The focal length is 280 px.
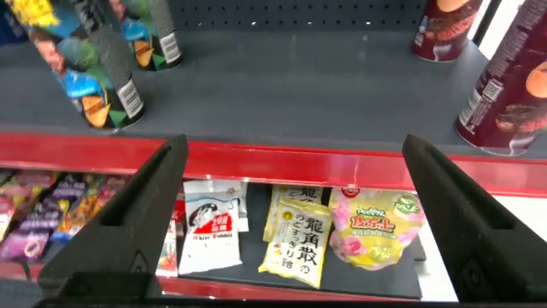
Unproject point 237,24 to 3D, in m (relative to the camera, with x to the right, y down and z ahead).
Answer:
(-0.060, -0.234, 0.497)

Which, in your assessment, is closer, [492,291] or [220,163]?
[492,291]

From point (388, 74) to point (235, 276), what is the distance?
498 millimetres

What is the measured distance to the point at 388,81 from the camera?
1.190ft

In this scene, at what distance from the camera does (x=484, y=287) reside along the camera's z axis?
0.07 meters

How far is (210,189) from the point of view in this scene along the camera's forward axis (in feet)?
2.33

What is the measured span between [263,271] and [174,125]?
428mm

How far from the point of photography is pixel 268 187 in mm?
748

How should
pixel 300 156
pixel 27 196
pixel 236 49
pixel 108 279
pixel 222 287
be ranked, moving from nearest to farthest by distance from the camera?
pixel 108 279 → pixel 300 156 → pixel 236 49 → pixel 222 287 → pixel 27 196

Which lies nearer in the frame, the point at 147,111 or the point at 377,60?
the point at 147,111

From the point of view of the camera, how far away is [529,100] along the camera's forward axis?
220mm

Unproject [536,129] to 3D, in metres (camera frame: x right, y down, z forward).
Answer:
(0.225, -0.022, 0.235)

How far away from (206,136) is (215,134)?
1.0 centimetres

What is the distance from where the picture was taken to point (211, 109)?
328 millimetres

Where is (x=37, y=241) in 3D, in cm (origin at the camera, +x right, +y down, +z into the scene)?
(-56.6, 20.8, 67.0)

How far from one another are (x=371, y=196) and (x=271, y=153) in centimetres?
31.8

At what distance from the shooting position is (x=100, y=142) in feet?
1.00

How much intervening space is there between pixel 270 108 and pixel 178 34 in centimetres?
29.7

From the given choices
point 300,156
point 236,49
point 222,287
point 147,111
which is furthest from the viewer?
point 222,287

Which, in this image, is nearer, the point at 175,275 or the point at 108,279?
the point at 108,279

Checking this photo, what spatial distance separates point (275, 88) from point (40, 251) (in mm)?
702

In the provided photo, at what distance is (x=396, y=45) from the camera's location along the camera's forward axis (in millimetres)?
439

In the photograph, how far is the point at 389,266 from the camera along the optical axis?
2.022 ft
